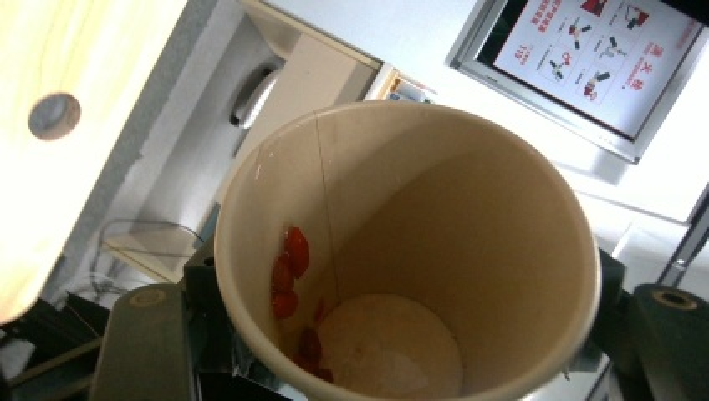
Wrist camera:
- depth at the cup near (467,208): 0.11 m
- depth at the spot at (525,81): 1.35 m
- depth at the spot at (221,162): 2.07 m
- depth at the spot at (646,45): 1.31 m
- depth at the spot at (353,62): 1.42 m
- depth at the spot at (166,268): 1.47 m
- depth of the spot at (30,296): 0.43 m
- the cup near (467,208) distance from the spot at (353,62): 1.42 m
